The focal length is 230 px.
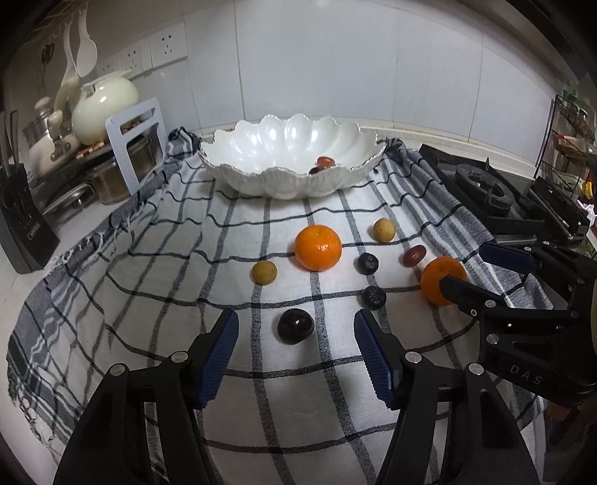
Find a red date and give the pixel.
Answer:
(414, 256)

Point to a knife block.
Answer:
[22, 223]

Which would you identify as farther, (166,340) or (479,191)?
(479,191)

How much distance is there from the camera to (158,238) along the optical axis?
26.5cm

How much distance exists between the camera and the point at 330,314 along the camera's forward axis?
0.189 metres

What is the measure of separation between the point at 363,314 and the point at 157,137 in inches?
20.41

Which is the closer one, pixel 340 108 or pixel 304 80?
pixel 304 80

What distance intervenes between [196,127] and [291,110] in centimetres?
22.0

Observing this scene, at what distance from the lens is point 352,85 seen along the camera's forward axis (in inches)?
15.02

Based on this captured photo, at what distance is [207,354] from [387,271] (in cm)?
19.1

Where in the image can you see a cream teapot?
(104,104)

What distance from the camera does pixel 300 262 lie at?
0.217 metres

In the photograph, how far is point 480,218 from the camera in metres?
0.209

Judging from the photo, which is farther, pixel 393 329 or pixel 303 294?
pixel 303 294

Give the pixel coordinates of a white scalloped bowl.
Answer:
(291, 183)

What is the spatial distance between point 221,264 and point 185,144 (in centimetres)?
33.4

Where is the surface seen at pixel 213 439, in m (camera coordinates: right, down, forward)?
(-0.058, 0.132, 0.114)

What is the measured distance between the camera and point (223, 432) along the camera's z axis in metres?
0.120

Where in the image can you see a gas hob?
(481, 186)

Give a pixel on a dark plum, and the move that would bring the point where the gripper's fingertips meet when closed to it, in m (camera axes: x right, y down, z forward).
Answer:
(294,328), offset (-0.001, 0.021, 0.032)

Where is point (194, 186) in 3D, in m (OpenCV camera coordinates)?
(-0.174, -0.115, 0.357)

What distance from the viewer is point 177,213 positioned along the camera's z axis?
0.301 metres

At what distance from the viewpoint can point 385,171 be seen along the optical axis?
355 mm
